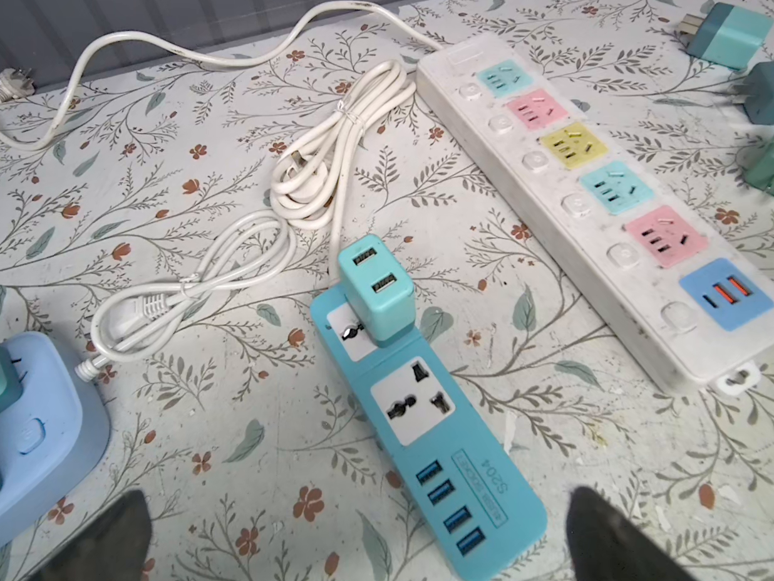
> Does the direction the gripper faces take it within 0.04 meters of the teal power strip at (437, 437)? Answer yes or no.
no
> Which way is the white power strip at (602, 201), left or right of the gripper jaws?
right
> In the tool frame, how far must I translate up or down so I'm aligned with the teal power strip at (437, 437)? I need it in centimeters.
7.8 centimeters down
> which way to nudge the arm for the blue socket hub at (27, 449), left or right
left
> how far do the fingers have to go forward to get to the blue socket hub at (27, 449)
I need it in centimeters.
10.8 centimeters
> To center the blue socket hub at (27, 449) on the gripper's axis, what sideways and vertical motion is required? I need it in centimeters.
18.0 centimeters left; 9.8 centimeters down
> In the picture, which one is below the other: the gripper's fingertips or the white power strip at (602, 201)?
the gripper's fingertips
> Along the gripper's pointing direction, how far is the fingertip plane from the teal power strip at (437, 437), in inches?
3.7 inches
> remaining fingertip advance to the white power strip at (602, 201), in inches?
7.8 inches
